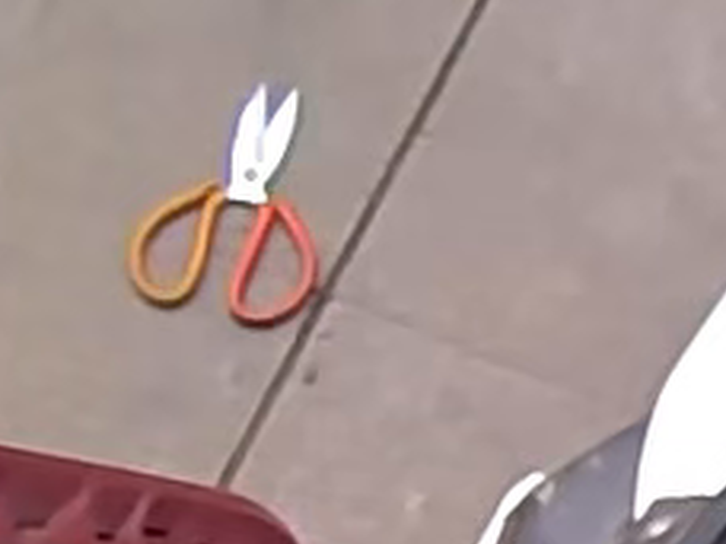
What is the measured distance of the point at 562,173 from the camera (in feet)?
4.18

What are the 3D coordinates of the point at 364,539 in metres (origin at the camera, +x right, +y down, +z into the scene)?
(0.001, 0.169, 1.119)

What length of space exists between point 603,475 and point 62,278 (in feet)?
1.96

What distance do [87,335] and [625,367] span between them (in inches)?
14.04

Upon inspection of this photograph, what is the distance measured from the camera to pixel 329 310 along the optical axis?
1.19 m

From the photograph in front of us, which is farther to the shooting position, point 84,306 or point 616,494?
point 84,306

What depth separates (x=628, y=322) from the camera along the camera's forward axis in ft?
3.92

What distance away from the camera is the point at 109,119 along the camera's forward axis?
127.4 cm

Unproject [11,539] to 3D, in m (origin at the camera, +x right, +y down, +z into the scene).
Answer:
(-0.064, 0.049, 0.322)

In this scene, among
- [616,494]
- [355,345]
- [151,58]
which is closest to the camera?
[616,494]

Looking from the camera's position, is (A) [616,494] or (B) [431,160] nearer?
(A) [616,494]

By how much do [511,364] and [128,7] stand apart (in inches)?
15.71

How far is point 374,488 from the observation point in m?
1.13

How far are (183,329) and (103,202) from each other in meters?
0.12

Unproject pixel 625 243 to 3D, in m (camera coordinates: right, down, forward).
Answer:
(0.183, -0.020, 1.240)

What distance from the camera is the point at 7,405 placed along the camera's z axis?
1147 millimetres

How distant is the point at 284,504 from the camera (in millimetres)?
1130

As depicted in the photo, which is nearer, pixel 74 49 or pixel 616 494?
pixel 616 494

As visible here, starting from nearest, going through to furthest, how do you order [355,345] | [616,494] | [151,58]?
1. [616,494]
2. [355,345]
3. [151,58]

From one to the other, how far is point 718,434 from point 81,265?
2.276 feet

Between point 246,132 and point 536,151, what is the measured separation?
209mm

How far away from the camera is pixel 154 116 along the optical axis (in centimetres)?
127.6

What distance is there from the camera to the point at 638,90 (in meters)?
1.31
